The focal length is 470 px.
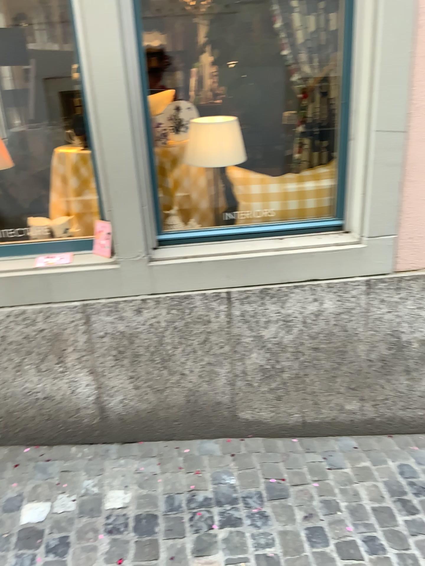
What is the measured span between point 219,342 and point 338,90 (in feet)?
4.15

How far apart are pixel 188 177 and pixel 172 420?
3.81 ft

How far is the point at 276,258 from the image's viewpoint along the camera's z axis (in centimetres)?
203

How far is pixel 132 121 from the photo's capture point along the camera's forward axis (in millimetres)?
1758

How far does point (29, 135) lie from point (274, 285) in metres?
2.37

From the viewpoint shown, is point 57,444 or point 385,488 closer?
point 385,488

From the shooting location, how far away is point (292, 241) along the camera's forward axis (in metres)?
2.10

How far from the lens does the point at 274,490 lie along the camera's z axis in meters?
1.99

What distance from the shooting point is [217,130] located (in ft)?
6.79

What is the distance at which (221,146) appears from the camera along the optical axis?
2068 mm

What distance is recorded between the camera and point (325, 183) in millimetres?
2174

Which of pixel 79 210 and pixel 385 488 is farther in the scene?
pixel 79 210

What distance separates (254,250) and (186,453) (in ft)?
3.24

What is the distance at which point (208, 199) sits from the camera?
2.37 meters

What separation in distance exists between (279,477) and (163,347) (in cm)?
76

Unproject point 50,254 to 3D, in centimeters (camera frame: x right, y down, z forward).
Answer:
(-71, -10, 208)

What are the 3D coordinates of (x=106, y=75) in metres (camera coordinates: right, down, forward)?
(-0.39, -0.76, 1.77)

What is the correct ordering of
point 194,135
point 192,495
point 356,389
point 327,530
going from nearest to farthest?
point 327,530, point 192,495, point 194,135, point 356,389

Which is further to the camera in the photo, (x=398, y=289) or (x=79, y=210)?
(x=79, y=210)

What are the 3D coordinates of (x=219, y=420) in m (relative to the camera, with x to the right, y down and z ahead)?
(0.04, 0.69, 2.26)

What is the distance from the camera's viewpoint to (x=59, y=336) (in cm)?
205

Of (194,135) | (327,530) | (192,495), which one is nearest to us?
(327,530)

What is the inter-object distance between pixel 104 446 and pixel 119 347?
504mm
